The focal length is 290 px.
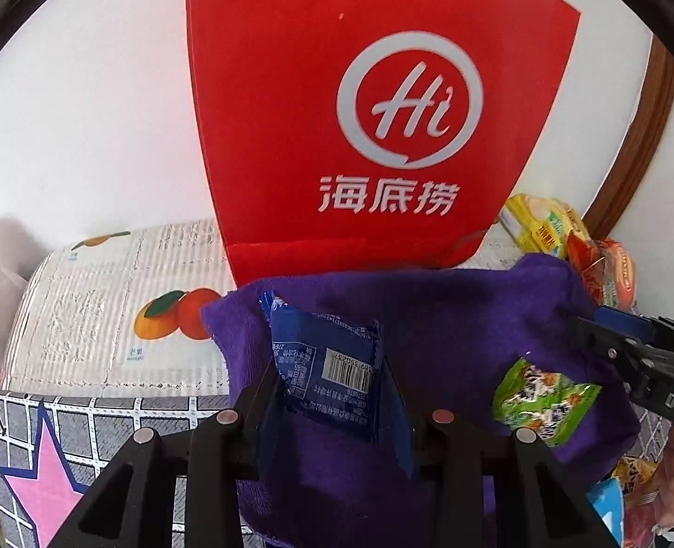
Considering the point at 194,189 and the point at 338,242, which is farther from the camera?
the point at 194,189

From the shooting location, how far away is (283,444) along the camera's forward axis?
0.14 m

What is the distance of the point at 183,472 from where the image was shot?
0.06 meters

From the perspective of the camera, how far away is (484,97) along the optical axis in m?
0.13

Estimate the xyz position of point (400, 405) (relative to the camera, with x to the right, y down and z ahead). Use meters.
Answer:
(0.020, 0.040, 0.081)

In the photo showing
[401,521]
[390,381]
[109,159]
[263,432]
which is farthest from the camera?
[109,159]

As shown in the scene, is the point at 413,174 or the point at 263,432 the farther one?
the point at 413,174

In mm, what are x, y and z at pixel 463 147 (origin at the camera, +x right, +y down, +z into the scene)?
(78, -79, 153)

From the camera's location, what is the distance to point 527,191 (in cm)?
36.1

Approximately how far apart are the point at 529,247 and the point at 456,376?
0.21 metres

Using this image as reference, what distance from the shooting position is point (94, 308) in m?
0.19

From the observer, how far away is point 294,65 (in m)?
0.10

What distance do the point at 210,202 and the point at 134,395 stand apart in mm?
199

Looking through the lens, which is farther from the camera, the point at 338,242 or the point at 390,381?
the point at 338,242

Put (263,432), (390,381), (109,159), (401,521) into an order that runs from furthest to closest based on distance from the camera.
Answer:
(109,159) > (401,521) > (390,381) > (263,432)

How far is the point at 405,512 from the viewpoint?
0.12 m

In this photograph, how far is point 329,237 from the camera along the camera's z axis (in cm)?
20.1

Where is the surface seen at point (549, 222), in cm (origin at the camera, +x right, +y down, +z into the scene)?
(25.7, -6.6, 27.2)

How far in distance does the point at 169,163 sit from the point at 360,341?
0.805 feet

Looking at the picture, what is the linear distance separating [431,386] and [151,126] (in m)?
0.32

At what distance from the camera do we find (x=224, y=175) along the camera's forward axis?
5.75 inches

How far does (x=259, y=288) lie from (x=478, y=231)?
0.601 ft

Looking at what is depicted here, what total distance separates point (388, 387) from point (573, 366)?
0.24 m
